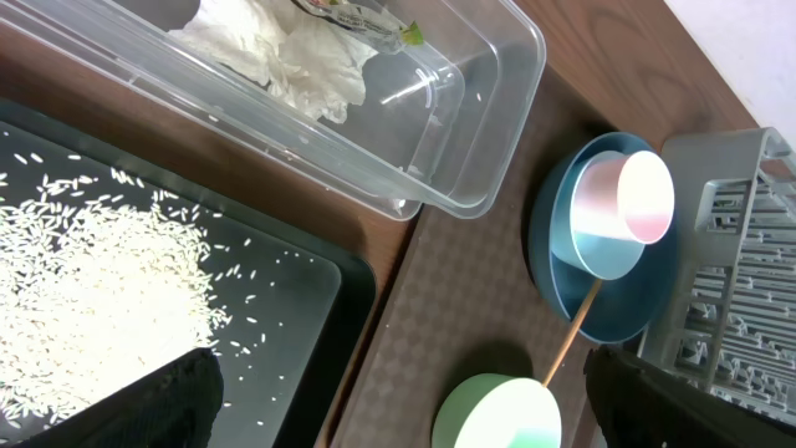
Q: Sweeping your gaze from the left side of the picture, which of the pink cup at (623, 204) or the white tissue at (280, 45) would you notice earlier?
A: The white tissue.
Q: In standard image coordinates, where y grows downward, which of the pink cup at (623, 204) or the white tissue at (280, 45) has the larger y value?
A: The pink cup.
Q: If the blue plate at (631, 298) were nudged toward the picture's centre line, which way would it travel, left or right?
A: Left.
Q: If the picture were rotated 90 degrees to the right, would the white tissue at (280, 45) sit above or below the pink cup at (623, 204)?
A: Above.
